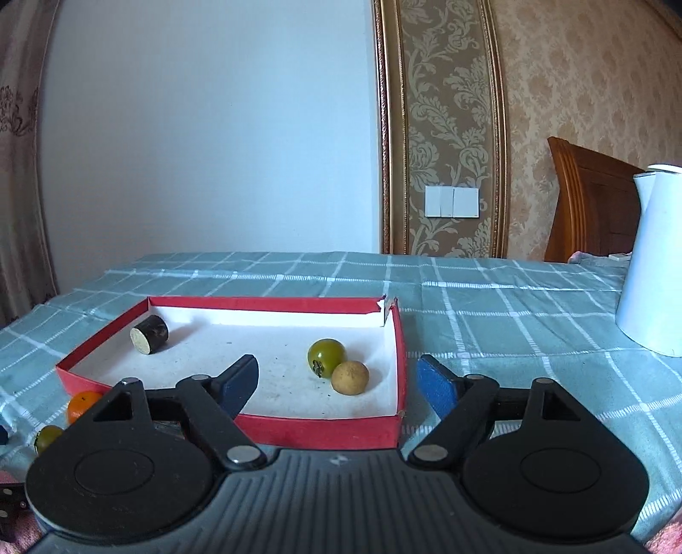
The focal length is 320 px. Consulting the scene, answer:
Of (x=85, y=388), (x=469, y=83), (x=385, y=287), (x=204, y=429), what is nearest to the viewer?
(x=204, y=429)

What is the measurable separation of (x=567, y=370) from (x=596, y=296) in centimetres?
27.0

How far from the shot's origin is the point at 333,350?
0.264m

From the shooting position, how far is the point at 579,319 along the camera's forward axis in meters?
0.346

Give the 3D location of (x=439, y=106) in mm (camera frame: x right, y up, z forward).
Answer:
(284, 501, 769)

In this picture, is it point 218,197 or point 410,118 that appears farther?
point 218,197

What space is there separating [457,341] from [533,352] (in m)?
0.087

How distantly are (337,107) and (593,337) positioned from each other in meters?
0.848

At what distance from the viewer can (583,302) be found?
395mm

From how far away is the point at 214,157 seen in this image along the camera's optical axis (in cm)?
85.0

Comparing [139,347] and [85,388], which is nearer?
[85,388]

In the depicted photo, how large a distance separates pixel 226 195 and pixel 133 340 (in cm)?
68.6

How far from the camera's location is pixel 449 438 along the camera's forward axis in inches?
2.40

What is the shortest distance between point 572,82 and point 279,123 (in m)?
1.126

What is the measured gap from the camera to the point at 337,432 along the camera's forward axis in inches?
7.25

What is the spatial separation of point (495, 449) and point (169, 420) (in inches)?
3.51

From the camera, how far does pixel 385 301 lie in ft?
1.159

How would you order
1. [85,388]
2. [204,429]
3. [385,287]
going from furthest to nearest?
1. [385,287]
2. [85,388]
3. [204,429]

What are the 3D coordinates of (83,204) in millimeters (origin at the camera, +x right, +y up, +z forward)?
(-900, 281, 836)

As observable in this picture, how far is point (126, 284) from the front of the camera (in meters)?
0.535

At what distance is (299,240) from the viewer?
3.107 feet

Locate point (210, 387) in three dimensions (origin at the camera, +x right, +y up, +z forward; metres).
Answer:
(-0.041, -0.033, 0.093)

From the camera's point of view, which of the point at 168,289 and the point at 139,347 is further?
the point at 168,289
